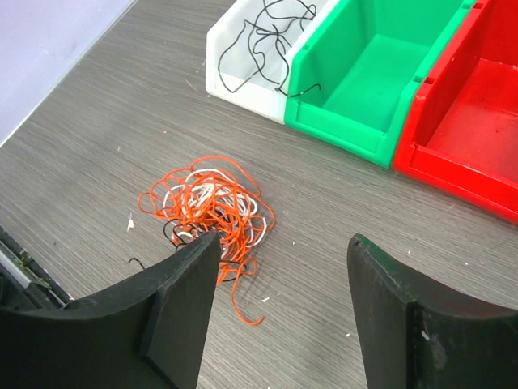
Input: Say someone nudges the red rectangular plastic bin near (515, 100) straight toward the middle of the picture. Would it slide right or left?
(A) left
(B) right
Output: A
Input: If the robot kept only the left half of the image, would the green rectangular plastic bin near (369, 54) still be visible?
(A) yes
(B) no
Output: B
